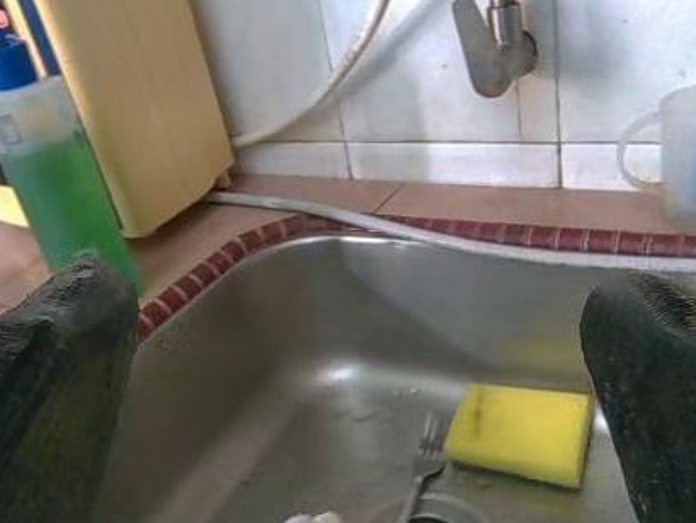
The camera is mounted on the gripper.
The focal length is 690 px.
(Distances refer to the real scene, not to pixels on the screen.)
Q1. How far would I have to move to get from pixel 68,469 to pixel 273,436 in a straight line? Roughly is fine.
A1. 52 centimetres

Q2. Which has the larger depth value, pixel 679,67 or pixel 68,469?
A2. pixel 679,67

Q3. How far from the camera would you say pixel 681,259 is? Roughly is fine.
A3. 43 centimetres

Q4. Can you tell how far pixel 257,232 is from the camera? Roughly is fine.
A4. 58 centimetres

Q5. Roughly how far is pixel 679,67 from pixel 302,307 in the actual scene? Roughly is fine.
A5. 33 centimetres

